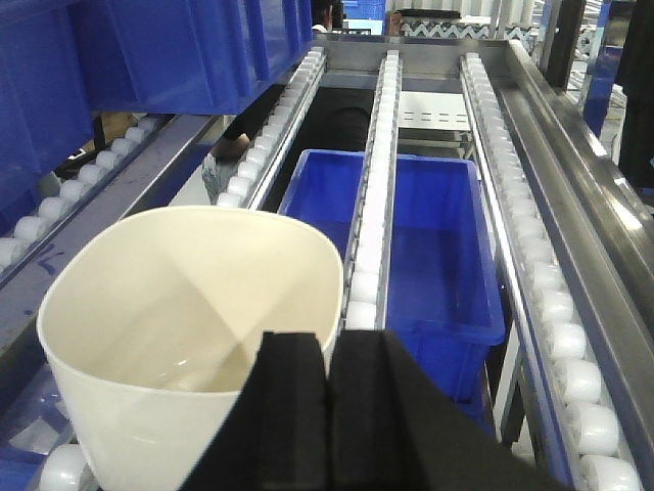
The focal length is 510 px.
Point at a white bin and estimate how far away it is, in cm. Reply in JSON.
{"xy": [195, 308], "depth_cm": 31.7}
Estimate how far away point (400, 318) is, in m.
0.676
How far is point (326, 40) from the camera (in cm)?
101.7
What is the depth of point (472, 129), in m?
0.735
